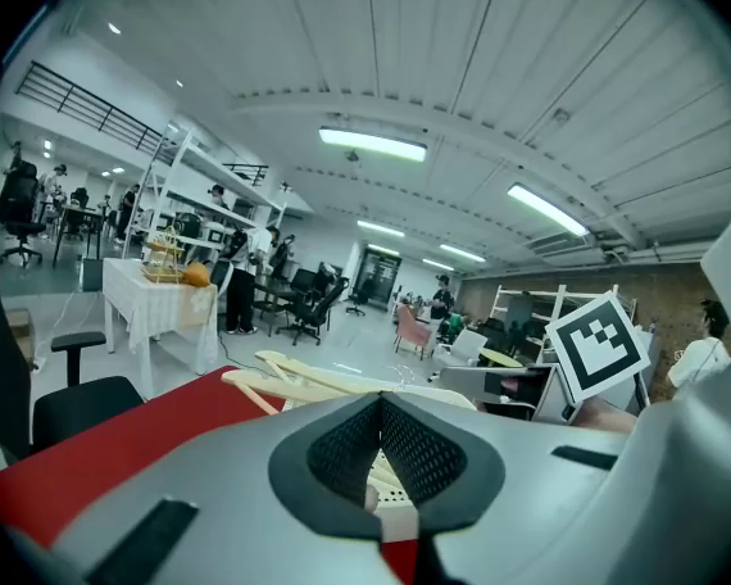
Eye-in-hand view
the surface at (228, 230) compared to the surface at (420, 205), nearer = surface at (228, 230)
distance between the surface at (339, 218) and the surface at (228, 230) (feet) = 10.5
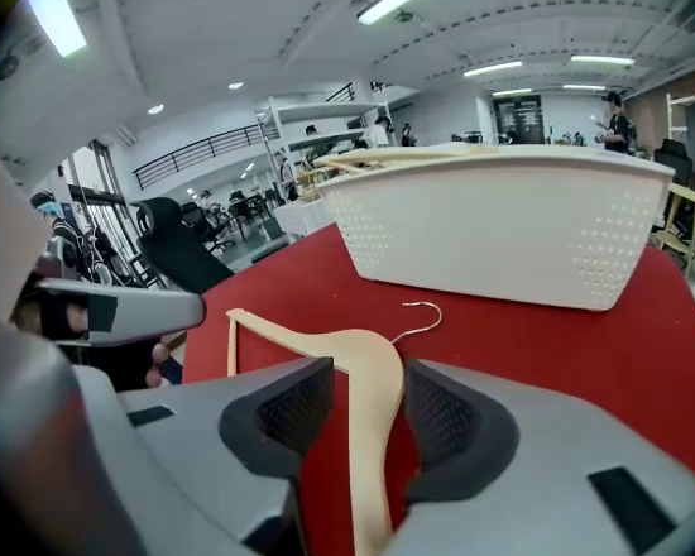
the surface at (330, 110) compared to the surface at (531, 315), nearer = surface at (531, 315)
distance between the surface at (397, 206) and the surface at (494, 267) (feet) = 0.3
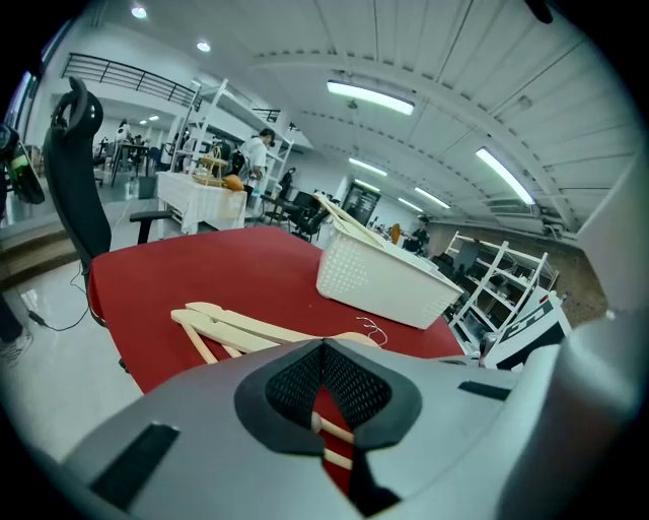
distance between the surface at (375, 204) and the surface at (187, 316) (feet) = 18.2
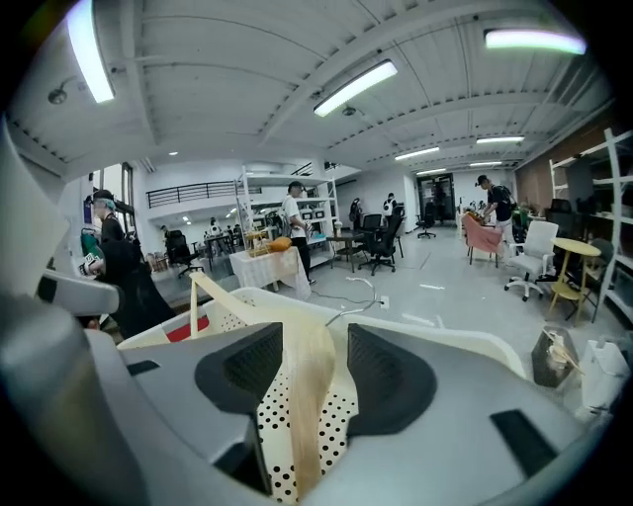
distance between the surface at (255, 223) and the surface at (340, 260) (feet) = 6.6
